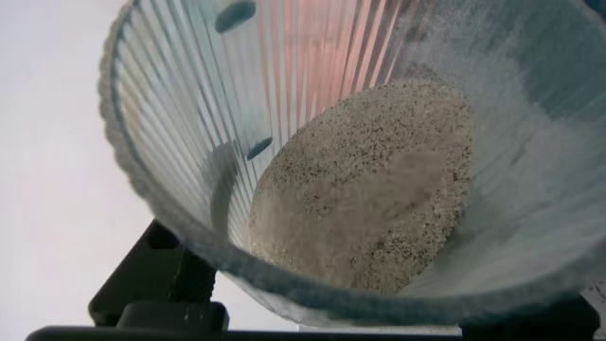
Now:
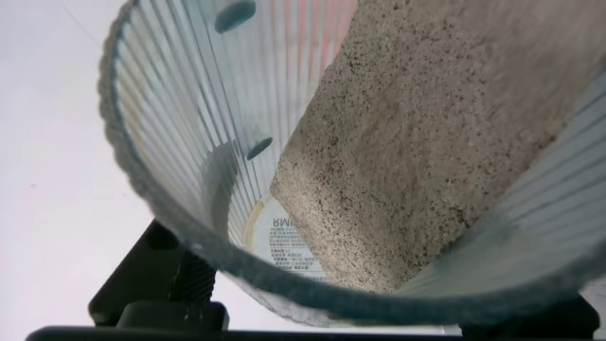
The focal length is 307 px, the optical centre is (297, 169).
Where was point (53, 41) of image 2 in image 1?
out of view
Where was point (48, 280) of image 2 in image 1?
out of view
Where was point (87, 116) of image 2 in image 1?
out of view
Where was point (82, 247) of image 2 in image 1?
out of view
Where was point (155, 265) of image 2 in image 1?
on the gripper
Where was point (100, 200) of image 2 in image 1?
out of view
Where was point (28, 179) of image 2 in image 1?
out of view
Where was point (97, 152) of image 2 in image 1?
out of view
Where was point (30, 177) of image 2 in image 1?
out of view
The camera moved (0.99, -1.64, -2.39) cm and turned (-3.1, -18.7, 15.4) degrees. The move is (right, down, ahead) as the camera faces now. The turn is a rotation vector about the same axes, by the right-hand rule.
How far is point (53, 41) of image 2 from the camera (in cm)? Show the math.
Match in image 1: out of view, so can't triangulate
Estimated depth ≈ 28.8 cm
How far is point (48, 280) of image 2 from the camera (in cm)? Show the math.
Match in image 1: out of view, so can't triangulate
Estimated depth ≈ 29.6 cm
